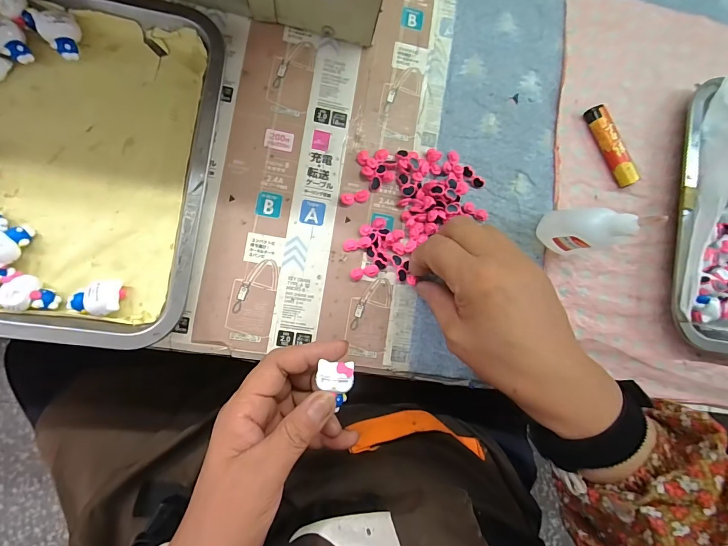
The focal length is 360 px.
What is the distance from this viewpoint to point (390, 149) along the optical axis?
1.047 ft

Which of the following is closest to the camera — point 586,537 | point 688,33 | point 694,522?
point 694,522

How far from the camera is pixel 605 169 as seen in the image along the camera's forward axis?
344 millimetres

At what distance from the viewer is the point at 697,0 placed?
14.60 inches

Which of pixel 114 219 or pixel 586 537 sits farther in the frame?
pixel 114 219

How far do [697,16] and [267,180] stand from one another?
458mm

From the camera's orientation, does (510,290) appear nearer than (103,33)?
Yes

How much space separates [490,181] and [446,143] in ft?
0.175

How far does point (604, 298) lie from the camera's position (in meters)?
0.341

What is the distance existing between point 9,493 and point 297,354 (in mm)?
1174

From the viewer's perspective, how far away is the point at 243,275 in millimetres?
294

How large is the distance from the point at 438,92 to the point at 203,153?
0.209m

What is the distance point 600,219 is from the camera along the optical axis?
277 millimetres

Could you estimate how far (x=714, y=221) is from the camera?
32.0 centimetres

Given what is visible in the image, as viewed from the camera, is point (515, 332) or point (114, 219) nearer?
point (515, 332)

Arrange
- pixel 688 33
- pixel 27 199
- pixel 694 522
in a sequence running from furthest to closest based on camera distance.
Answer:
1. pixel 688 33
2. pixel 27 199
3. pixel 694 522

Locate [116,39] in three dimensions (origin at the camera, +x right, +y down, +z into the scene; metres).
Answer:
(-0.196, -0.185, 0.287)

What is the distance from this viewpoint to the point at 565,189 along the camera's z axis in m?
0.341

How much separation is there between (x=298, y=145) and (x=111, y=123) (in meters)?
0.146

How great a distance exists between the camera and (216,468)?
8.42 inches

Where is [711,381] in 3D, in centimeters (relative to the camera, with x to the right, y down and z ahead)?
(33.2, 10.4, 34.7)

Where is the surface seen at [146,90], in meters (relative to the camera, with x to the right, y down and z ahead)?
(-0.174, -0.146, 0.290)

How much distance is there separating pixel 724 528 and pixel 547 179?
27.0 cm
